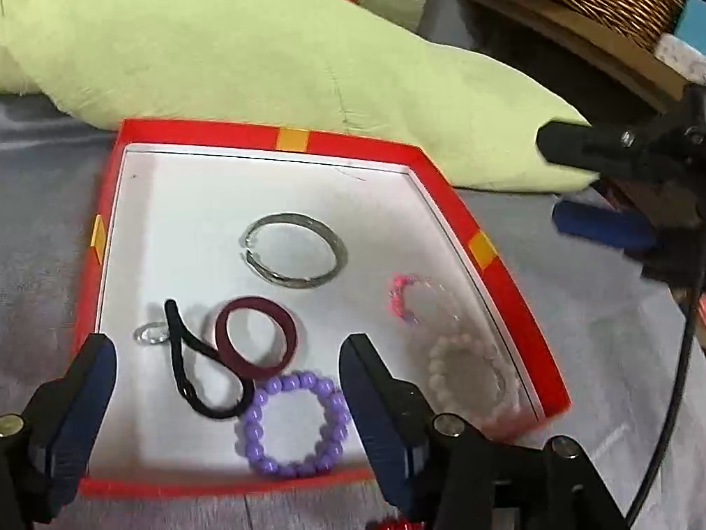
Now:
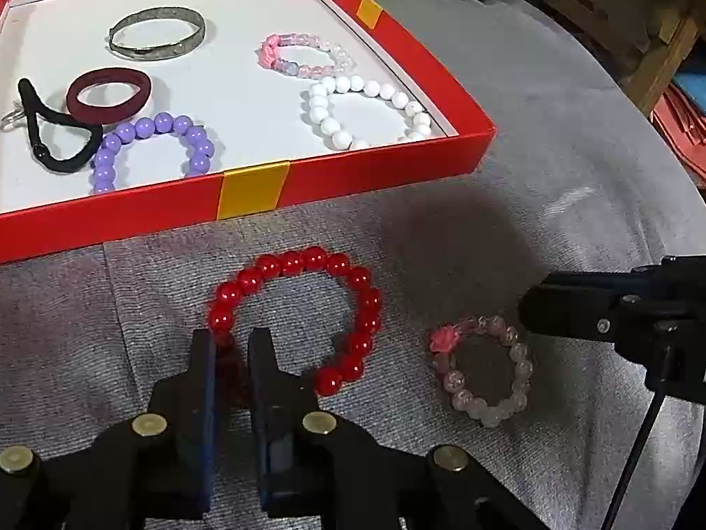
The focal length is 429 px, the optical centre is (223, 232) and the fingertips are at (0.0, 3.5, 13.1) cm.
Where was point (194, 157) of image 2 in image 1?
[334, 426]
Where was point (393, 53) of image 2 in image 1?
[498, 304]
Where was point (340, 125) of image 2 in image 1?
[451, 393]
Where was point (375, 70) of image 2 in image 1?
[480, 320]
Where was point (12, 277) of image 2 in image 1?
[156, 511]
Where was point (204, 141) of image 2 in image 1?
[343, 409]
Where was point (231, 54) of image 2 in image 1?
[362, 292]
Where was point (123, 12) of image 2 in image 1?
[257, 209]
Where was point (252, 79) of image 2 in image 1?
[381, 327]
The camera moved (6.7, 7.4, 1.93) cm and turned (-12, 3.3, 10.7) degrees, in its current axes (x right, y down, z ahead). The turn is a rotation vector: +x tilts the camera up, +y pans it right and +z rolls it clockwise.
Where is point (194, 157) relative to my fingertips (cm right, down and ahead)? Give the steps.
In image 1: (334, 426)
Lens distortion: too large to triangulate
Depth ≈ 18.3 cm
Right of the camera = (x - centre x) · depth / focal length = (194 - 223) · 18.3 / 429 = -1.2 cm
Down from the camera = (y - centre y) · depth / focal length = (157 - 232) · 18.3 / 429 = -3.2 cm
Offset = (right, down, depth) - fingertips = (-1.2, -3.2, 18.3) - (0.0, 3.5, 13.1) = (-1.2, -6.7, 5.2) cm
Between the fingers? no
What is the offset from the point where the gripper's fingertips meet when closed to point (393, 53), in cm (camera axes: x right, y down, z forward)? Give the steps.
In image 1: (498, 304)
Lens distortion: too large to triangulate
Depth ≈ 24.5 cm
Right of the camera ≈ 11.0 cm
Down from the camera ≈ -11.6 cm
Offset = (right, down, depth) - fingertips = (11.0, -11.6, 24.5) - (0.0, 3.5, 13.1) = (11.0, -15.1, 11.4) cm
Between the fingers? no
